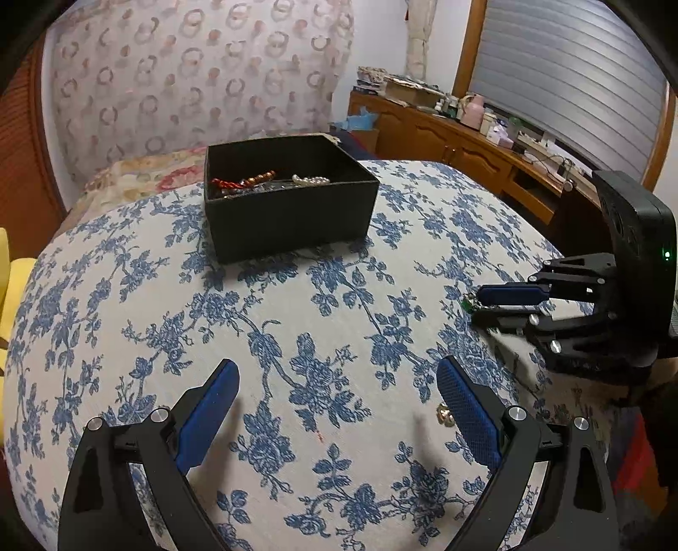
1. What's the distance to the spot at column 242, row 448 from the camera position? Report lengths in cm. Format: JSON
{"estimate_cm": 10.5}
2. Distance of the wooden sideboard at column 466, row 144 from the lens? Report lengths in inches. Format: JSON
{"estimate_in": 44.9}
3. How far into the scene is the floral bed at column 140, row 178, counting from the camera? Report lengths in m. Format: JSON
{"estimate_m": 0.813}
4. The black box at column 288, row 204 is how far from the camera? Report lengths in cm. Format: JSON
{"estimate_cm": 16.8}
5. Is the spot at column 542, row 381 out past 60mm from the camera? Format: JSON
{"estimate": true}
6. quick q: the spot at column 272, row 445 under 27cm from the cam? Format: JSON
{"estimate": true}
